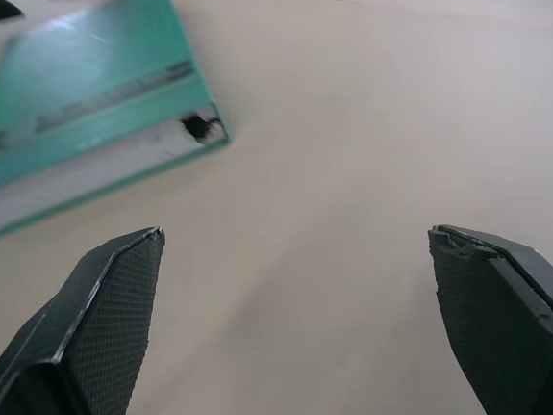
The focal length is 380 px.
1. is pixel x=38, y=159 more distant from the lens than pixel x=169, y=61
no
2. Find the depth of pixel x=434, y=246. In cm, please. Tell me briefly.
It's roughly 9.8cm from the lens.
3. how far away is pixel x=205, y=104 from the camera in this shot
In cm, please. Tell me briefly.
That's 20.9cm.
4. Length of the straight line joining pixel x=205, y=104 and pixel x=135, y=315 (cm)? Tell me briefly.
Looks like 15.4cm.
